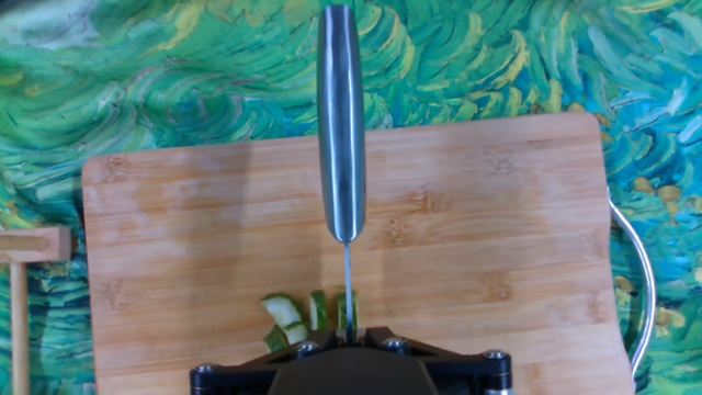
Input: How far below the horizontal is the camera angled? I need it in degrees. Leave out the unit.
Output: 83
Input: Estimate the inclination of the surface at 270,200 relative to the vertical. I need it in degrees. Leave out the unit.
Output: 88
